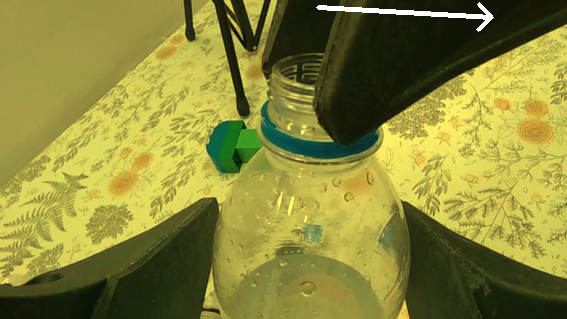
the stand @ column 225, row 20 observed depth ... 0.50 meters.
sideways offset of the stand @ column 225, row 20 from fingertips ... Left by 0.11 meters.
